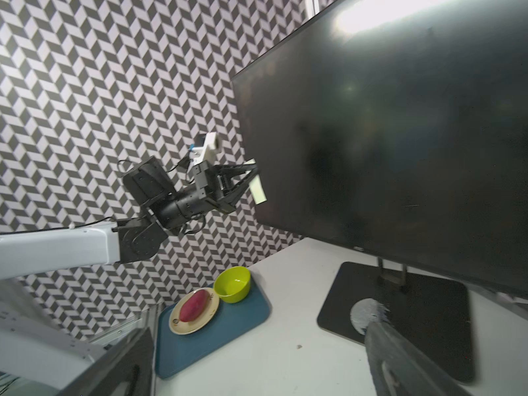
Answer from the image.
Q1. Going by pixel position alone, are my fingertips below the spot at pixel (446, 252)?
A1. Yes

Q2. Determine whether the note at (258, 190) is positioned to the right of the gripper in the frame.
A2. Yes

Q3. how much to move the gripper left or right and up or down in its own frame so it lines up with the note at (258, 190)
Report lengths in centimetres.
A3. Right: 2.7 cm; down: 7.3 cm

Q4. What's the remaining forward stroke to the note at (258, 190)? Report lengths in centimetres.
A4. Roughly 31.8 cm

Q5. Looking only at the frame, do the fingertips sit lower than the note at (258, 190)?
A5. Yes

